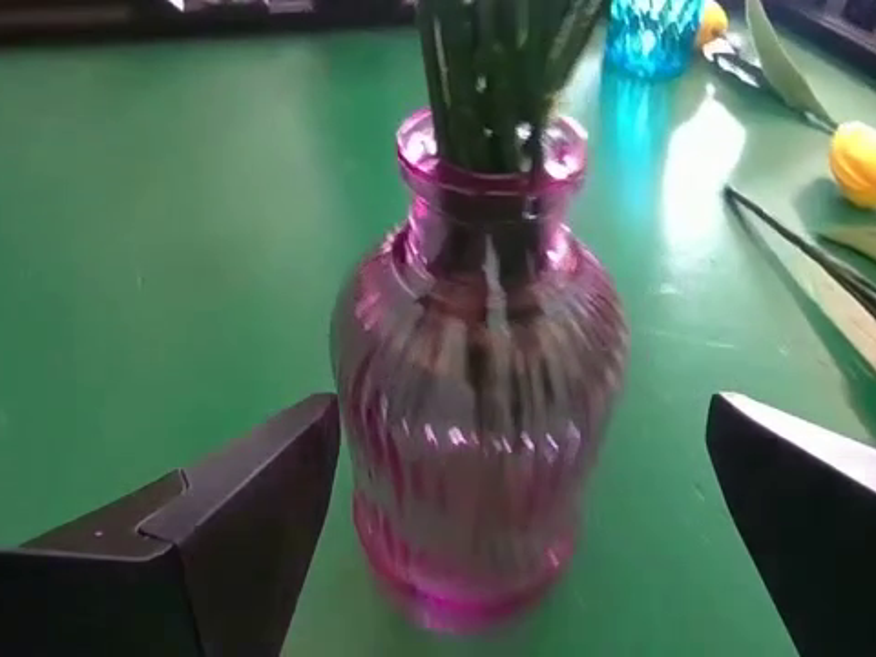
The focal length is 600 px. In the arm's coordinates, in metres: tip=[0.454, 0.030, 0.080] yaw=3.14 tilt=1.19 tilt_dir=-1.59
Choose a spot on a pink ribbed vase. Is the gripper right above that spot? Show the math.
Pink ribbed vase: pixel (482, 429)
Going straight down, the gripper lands at: (540, 427)
Offset right in the picture ≈ -0.011 m
Offset up in the picture ≈ -0.001 m
Picture right, in the arm's axes = (cos(yaw), sin(yaw)) = (cos(3.14), sin(3.14)) = (-1.000, 0.002)
Picture up, in the arm's axes = (-sin(yaw), cos(yaw)) = (-0.002, -1.000)
Move = offset right * picture right + offset up * picture up = -0.011 * (-1.000, 0.002) + (-0.001) * (-0.002, -1.000) = (0.011, 0.001) m
Goal = tip + move = (0.454, 0.030) + (0.011, 0.001) = (0.465, 0.031) m
Length of the move = sqrt(0.011^2 + 0.001^2) = 0.011 m
Lined up (within 0.02 m)? 0.011 < 0.02, so yes
